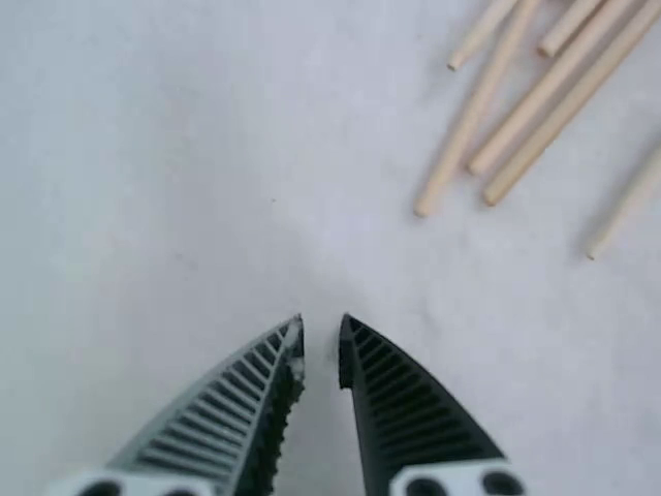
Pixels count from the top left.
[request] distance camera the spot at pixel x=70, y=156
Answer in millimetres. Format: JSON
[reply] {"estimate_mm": 185}
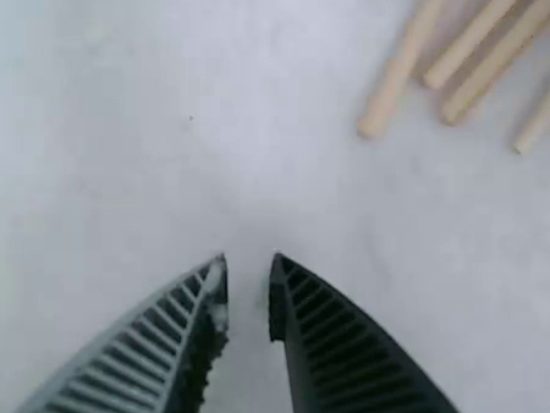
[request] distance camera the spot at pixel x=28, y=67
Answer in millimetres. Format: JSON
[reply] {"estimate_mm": 170}
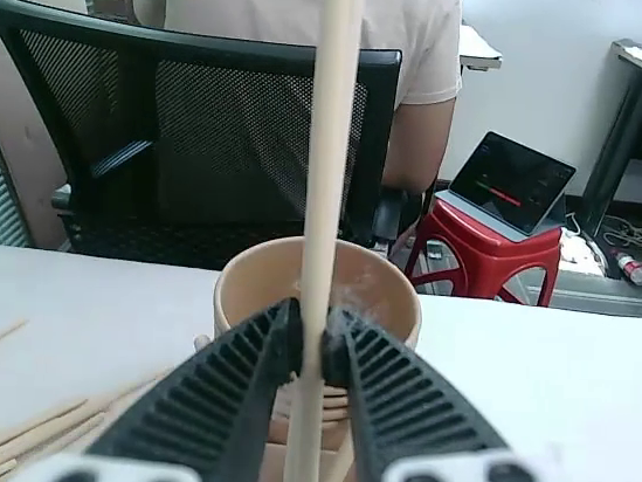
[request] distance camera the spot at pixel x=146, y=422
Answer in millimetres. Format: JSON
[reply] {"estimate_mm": 92}
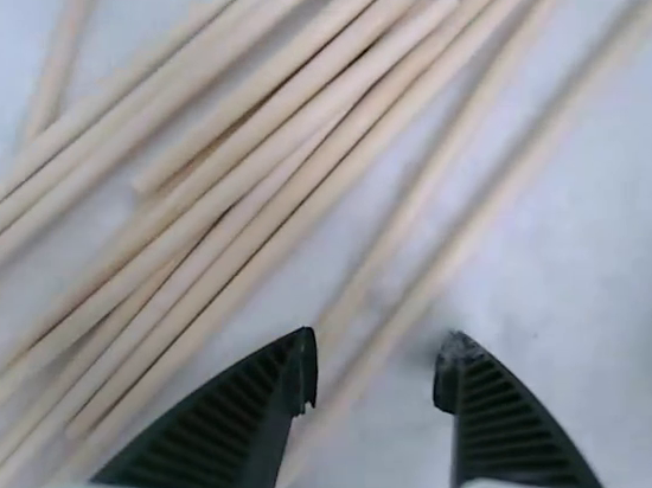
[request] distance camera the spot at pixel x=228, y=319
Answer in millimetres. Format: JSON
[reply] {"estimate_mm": 164}
